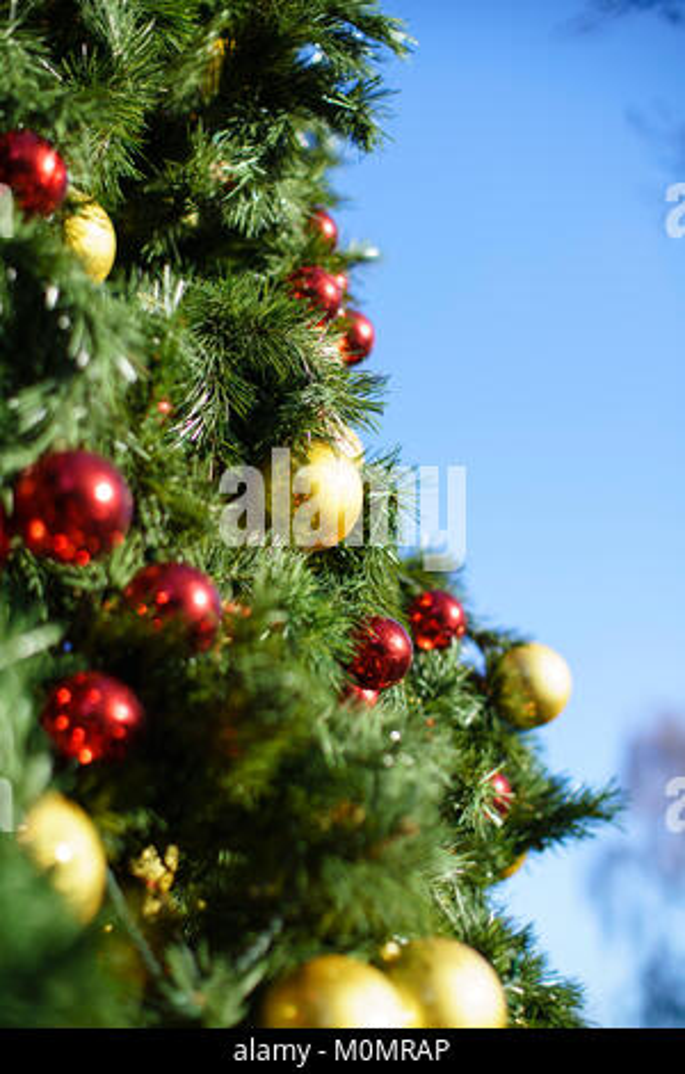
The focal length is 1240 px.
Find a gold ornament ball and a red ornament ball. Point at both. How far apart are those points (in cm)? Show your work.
Gold ornament ball: at (334, 997), depth ≈ 81.6 cm
Red ornament ball: at (71, 506), depth ≈ 88.4 cm
Difference in the image plane ≈ 37.4 cm
Depth difference = 88.4 - 81.6 = 6.8 cm
Total distance = √(difference in the image plane² + depth difference²) = √(37.4² + 6.8²) = 38.0 cm
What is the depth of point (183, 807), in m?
0.923
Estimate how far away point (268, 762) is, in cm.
86.7
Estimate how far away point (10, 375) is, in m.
0.932
